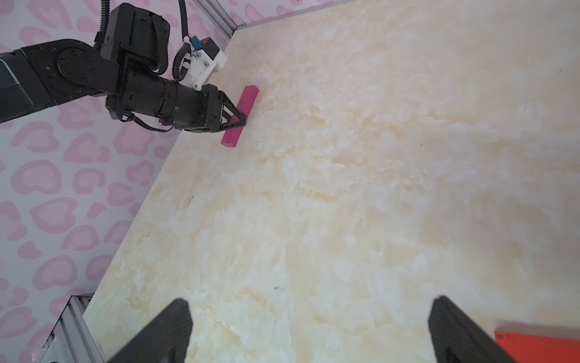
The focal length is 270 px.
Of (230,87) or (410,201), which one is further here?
(230,87)

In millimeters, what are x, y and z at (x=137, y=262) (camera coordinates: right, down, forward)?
(-294, 144, 547)

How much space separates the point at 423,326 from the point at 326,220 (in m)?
0.143

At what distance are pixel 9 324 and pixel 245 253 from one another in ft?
1.818

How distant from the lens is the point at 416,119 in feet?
1.035

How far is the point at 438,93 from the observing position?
31.0cm

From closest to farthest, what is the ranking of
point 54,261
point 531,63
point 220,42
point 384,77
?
point 531,63
point 384,77
point 54,261
point 220,42

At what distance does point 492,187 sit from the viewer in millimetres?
245

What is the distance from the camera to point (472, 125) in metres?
0.275

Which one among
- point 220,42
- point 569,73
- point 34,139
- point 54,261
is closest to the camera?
point 569,73

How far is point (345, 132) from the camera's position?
1.218 feet

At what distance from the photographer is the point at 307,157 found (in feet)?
1.297

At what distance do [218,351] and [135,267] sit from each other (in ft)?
0.919

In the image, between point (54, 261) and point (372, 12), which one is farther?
point (54, 261)

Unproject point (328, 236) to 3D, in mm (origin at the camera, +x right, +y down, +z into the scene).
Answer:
(49, 62, 328)

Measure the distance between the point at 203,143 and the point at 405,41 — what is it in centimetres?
42.6

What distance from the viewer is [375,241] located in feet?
0.963

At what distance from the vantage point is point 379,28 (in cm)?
40.4

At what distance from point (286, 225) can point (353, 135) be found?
14.8cm

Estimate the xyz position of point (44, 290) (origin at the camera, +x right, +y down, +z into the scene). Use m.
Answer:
(-0.517, 0.212, 0.610)

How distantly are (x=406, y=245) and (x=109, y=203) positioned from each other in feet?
2.192

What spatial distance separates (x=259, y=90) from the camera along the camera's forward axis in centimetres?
53.6

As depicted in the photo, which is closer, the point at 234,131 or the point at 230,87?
the point at 234,131
